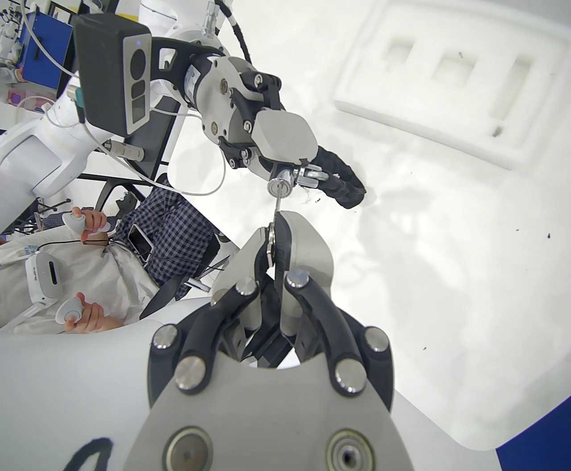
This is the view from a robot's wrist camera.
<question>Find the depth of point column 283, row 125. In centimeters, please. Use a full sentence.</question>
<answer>The distance between the lens and point column 283, row 125 is 16.3 cm.</answer>
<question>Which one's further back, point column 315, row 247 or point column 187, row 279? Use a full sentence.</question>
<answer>Looking at point column 315, row 247 and point column 187, row 279, the one further back is point column 187, row 279.</answer>
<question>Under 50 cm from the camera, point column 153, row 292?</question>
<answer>no</answer>
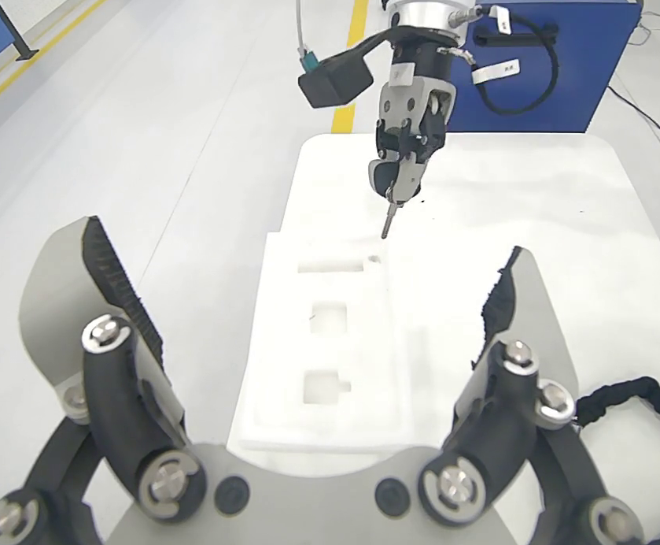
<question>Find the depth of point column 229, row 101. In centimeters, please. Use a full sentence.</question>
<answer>The distance between the lens and point column 229, row 101 is 191.8 cm.</answer>
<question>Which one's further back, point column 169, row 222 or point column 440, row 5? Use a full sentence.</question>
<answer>Looking at point column 169, row 222 and point column 440, row 5, the one further back is point column 169, row 222.</answer>
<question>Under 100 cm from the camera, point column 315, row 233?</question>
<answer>yes</answer>
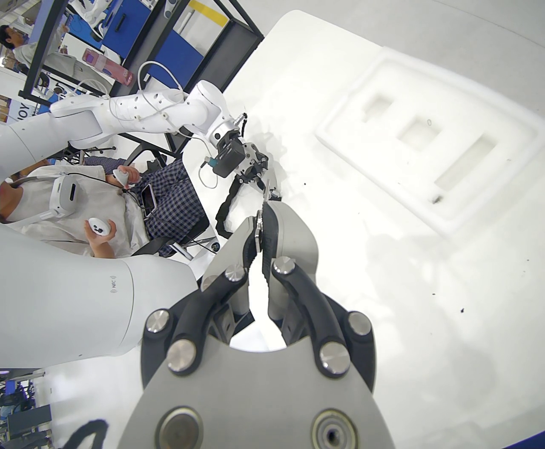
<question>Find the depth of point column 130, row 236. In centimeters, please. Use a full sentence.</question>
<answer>The distance between the lens and point column 130, row 236 is 86.8 cm.</answer>
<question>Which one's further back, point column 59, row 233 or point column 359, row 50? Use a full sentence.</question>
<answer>Looking at point column 59, row 233 and point column 359, row 50, the one further back is point column 59, row 233.</answer>
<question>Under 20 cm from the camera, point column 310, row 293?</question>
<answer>yes</answer>
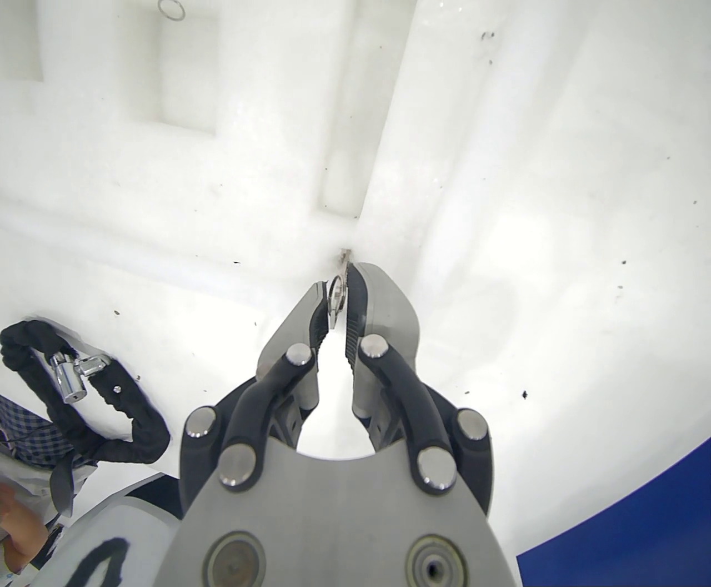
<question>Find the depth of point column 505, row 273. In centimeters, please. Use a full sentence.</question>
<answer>The distance between the lens and point column 505, row 273 is 15.8 cm.</answer>
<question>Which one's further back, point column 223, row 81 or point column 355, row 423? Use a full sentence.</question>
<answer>Looking at point column 223, row 81 and point column 355, row 423, the one further back is point column 355, row 423.</answer>
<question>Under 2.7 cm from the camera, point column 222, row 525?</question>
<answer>no</answer>
